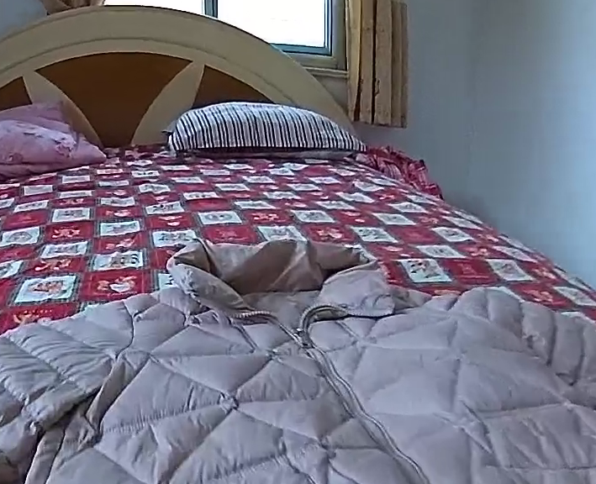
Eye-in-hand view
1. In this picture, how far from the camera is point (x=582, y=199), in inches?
61.9 in.
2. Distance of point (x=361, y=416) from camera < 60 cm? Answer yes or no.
Yes.
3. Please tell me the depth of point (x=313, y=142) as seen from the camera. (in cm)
159.1 cm.
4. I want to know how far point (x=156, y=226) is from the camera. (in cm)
87.9 cm.
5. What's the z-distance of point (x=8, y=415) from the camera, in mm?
328 mm.
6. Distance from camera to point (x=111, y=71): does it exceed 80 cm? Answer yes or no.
Yes.
